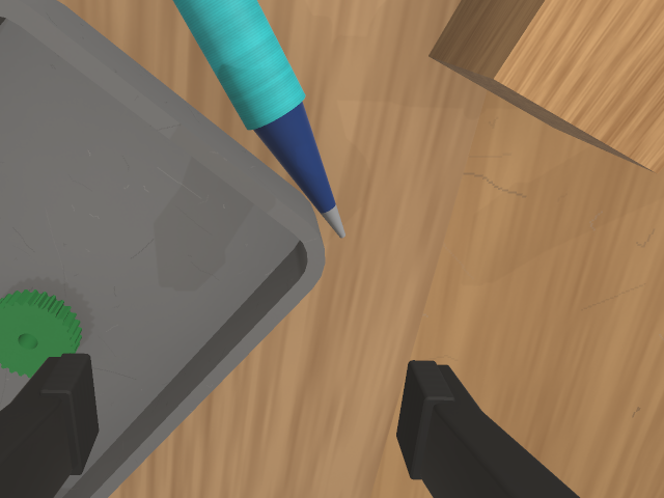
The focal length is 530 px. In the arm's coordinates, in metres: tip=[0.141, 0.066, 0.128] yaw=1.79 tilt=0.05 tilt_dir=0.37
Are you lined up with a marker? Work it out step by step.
Marker: at (263, 89)
Spot straight below the gripper: (251, 313)
Gap right in the image: about 0.001 m
Gap up in the image: about 0.075 m
Image right, in the arm's axes = (cos(yaw), sin(yaw)) = (cos(1.79), sin(1.79)) = (-0.217, 0.976)
Image up, in the arm's axes = (-sin(yaw), cos(yaw)) = (-0.976, -0.217)
Move = gap right * image right + gap up * image up = 0.001 * (-0.217, 0.976) + 0.075 * (-0.976, -0.217) = (-0.073, -0.015) m
Goal = tip + move = (0.141, 0.066) + (-0.073, -0.015) = (0.068, 0.051) m
Length of the move = sqrt((-0.073)^2 + (-0.015)^2) = 0.075 m
Lined up (within 0.02 m)? 0.075 >= 0.02, so no
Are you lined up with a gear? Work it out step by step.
Gear: at (27, 320)
Spot straight below the gripper: (251, 313)
Gap right in the image: about -0.069 m
Gap up in the image: about 0.003 m
Image right, in the arm's axes = (cos(yaw), sin(yaw)) = (cos(1.79), sin(1.79)) = (-0.217, 0.976)
Image up, in the arm's axes = (-sin(yaw), cos(yaw)) = (-0.976, -0.217)
Move = gap right * image right + gap up * image up = -0.069 * (-0.217, 0.976) + 0.003 * (-0.976, -0.217) = (0.012, -0.068) m
Goal = tip + move = (0.141, 0.066) + (0.012, -0.068) = (0.153, -0.002) m
Length of the move = sqrt(0.012^2 + (-0.068)^2) = 0.069 m
Lined up (within 0.02 m)? 0.069 >= 0.02, so no
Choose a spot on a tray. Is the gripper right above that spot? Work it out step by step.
Tray: at (58, 219)
Spot straight below the gripper: (251, 313)
Gap right in the image: about -0.058 m
Gap up in the image: about 0.033 m
Image right, in the arm's axes = (cos(yaw), sin(yaw)) = (cos(1.79), sin(1.79)) = (-0.217, 0.976)
Image up, in the arm's axes = (-sin(yaw), cos(yaw)) = (-0.976, -0.217)
Move = gap right * image right + gap up * image up = -0.058 * (-0.217, 0.976) + 0.033 * (-0.976, -0.217) = (-0.020, -0.064) m
Goal = tip + move = (0.141, 0.066) + (-0.020, -0.064) = (0.121, 0.002) m
Length of the move = sqrt((-0.020)^2 + (-0.064)^2) = 0.067 m
Lined up (within 0.02 m)? 0.067 >= 0.02, so no
